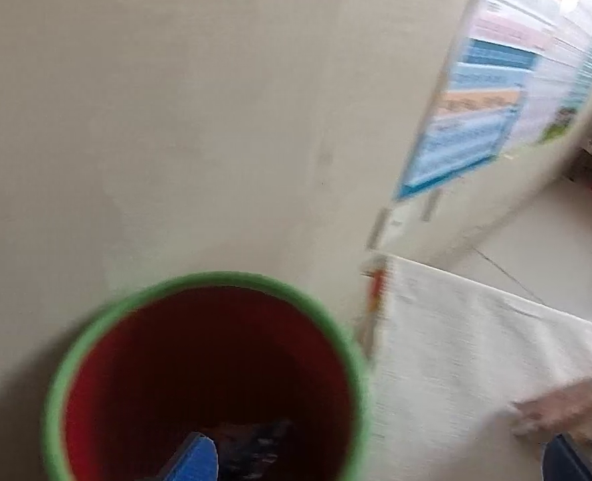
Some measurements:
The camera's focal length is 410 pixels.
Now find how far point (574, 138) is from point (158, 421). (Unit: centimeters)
187.9

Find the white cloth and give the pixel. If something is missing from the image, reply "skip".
(447, 411)

